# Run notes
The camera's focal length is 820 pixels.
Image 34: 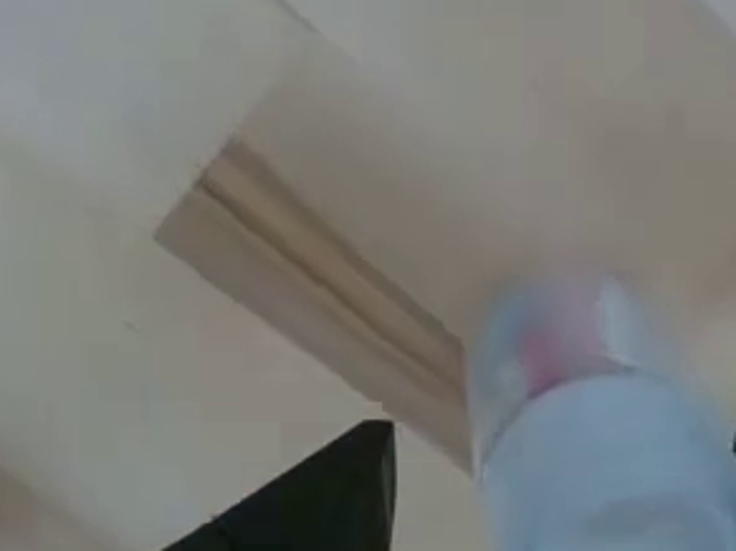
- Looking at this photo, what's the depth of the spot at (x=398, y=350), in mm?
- The spot at (x=398, y=350) sits about 145 mm away.
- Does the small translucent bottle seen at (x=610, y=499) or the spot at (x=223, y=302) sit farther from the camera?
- The spot at (x=223, y=302) is more distant.
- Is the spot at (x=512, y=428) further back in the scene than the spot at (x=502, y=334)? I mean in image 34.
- no
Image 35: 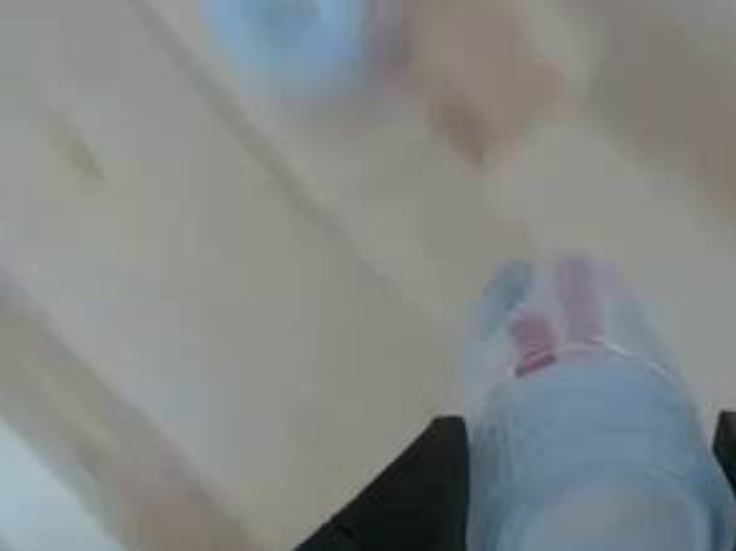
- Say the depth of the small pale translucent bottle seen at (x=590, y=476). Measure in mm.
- 77 mm, roughly.
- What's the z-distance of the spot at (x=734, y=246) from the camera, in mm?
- Depth: 219 mm.
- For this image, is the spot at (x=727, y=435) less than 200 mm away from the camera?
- yes
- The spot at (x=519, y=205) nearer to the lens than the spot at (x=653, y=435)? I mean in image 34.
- no
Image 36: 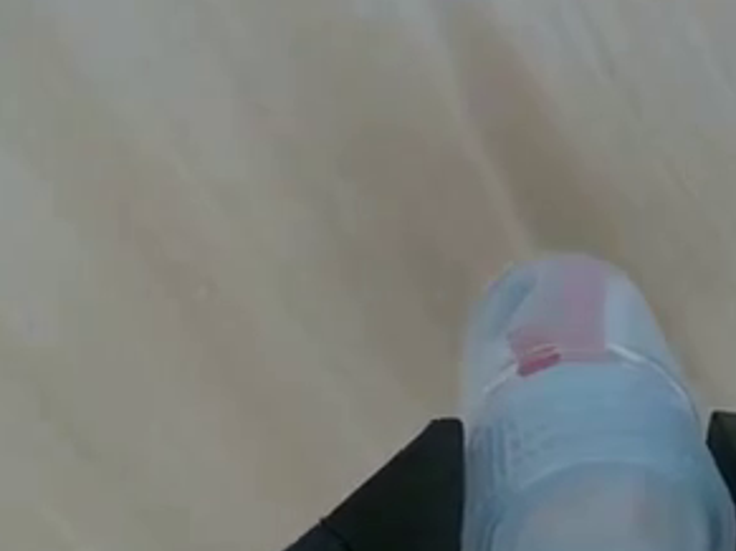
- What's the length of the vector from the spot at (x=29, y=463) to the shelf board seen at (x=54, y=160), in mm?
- It's about 118 mm.
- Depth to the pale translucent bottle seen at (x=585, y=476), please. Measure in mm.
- Roughly 81 mm.
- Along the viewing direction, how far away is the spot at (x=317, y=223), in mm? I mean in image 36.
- I'd say 206 mm.
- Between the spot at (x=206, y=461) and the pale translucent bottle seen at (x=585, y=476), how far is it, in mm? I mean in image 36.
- Around 263 mm, point to point.
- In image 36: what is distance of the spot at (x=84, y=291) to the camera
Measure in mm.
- The spot at (x=84, y=291) sits about 318 mm away.
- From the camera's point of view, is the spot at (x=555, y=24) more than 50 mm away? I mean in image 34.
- yes
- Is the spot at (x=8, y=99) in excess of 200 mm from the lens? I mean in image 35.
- yes
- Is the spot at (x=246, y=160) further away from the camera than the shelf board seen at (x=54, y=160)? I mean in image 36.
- no
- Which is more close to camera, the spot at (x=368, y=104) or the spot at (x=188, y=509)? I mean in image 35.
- The spot at (x=368, y=104) is nearer.
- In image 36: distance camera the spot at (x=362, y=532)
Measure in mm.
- That's 73 mm.
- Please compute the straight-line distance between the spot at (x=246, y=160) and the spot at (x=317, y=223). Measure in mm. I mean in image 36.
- That's roughly 23 mm.
